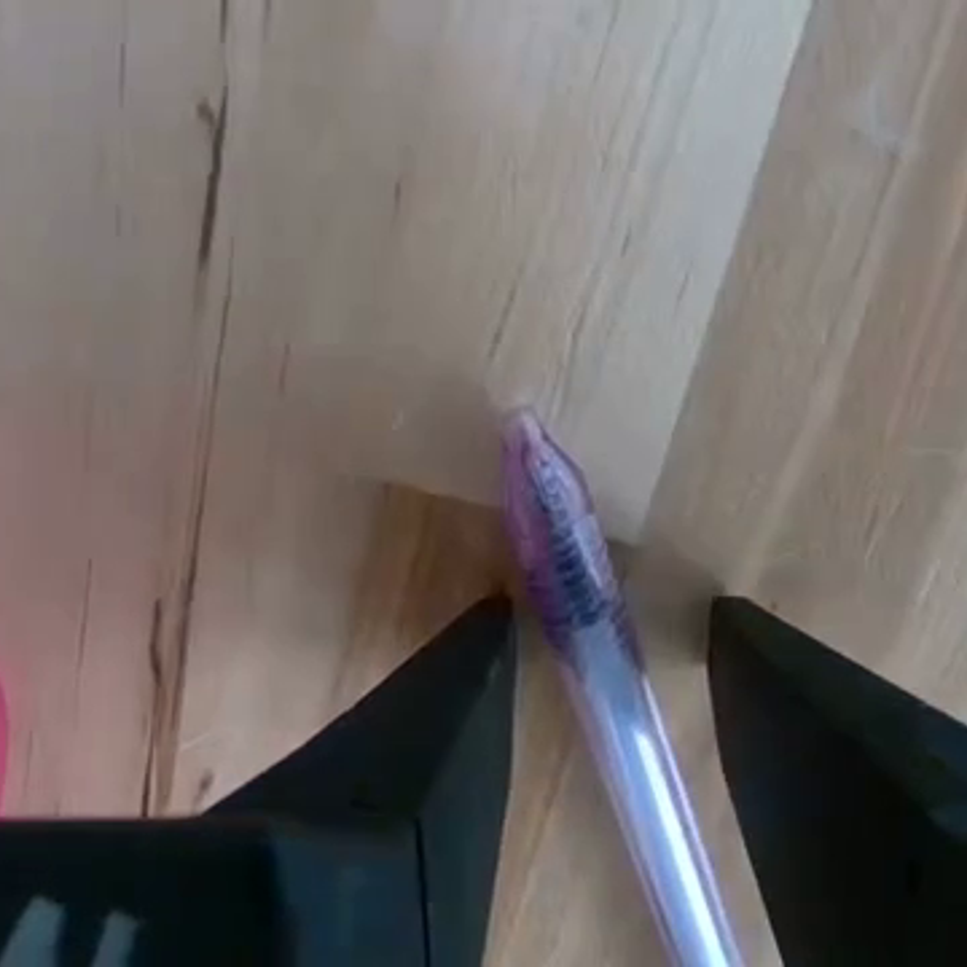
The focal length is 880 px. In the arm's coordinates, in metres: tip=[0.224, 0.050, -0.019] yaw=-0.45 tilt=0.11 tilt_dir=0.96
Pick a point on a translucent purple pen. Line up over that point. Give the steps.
Translucent purple pen: at (581, 592)
Where the gripper would land: (623, 633)
Error right in the picture ≈ -0.006 m
Error up in the picture ≈ 0.007 m
Picture right, in the arm's axes = (cos(yaw), sin(yaw)) = (cos(-0.45), sin(-0.45)) = (0.900, -0.435)
Picture up, in the arm's axes = (-sin(yaw), cos(yaw)) = (0.435, 0.900)
Move = error right × picture right + error up × picture up = -0.006 × (0.900, -0.435) + 0.007 × (0.435, 0.900) = (-0.002, 0.009) m
Goal = tip + move = (0.224, 0.050) + (-0.002, 0.009) = (0.222, 0.059) m
Distance to move = √((-0.002)² + 0.009²) = 0.009 m
Lined up to begin with (within 0.02 m)? 0.009 < 0.02, so yes
